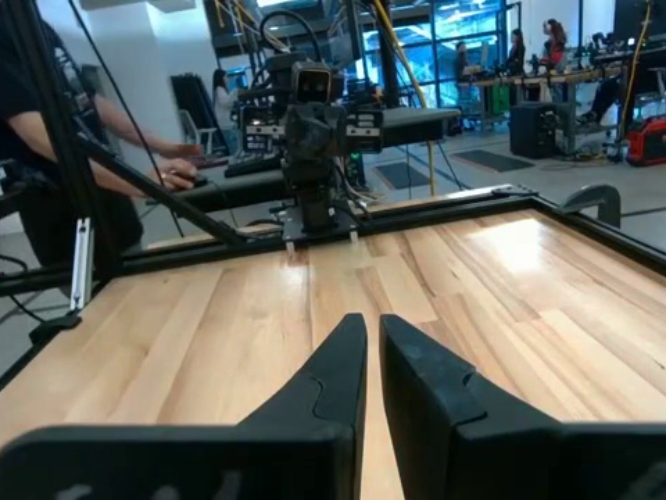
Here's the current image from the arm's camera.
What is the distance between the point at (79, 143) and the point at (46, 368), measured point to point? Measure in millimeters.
361

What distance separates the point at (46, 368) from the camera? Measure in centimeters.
50.2

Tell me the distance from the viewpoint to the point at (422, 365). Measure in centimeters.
7.7

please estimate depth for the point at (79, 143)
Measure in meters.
0.693

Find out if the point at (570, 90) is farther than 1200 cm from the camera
Nope.

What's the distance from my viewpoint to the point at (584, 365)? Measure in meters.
0.374

